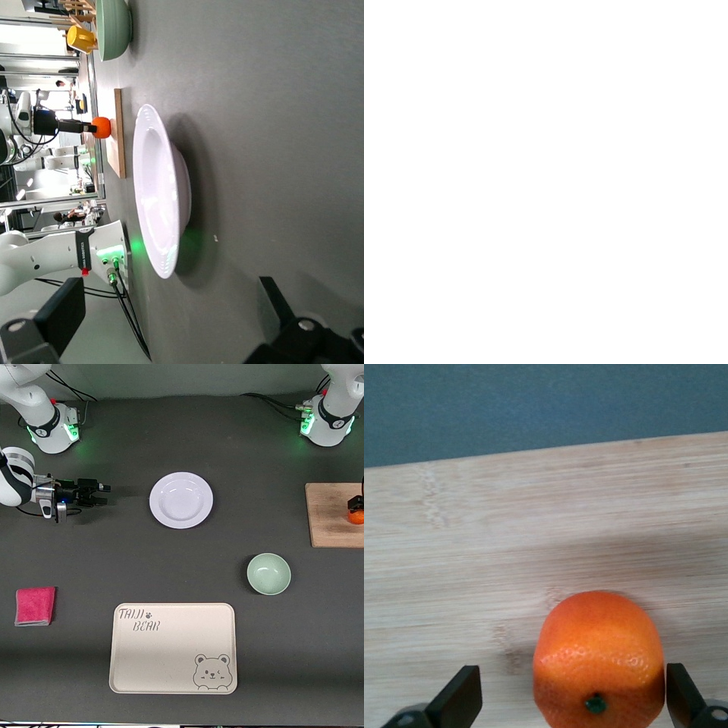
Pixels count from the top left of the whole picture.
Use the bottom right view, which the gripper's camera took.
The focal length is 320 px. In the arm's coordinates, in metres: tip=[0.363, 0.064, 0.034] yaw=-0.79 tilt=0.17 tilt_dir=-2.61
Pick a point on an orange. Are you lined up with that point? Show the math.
Orange: at (598, 666)
Spot straight below the gripper: (574, 684)
Gap right in the image ~ 0.013 m
Gap up in the image ~ 0.026 m
Image right, in the arm's axes = (cos(yaw), sin(yaw)) = (cos(-0.79), sin(-0.79)) = (0.704, -0.710)
Image up, in the arm's axes = (-sin(yaw), cos(yaw)) = (0.710, 0.704)
Move = gap right * image right + gap up * image up = 0.013 * (0.704, -0.710) + 0.026 * (0.710, 0.704) = (0.028, 0.009) m
Goal = tip + move = (0.363, 0.064) + (0.028, 0.009) = (0.391, 0.073) m
Length of the move = sqrt(0.028**2 + 0.009**2) = 0.029 m
Lined up (within 0.02 m)? 0.029 >= 0.02, so no
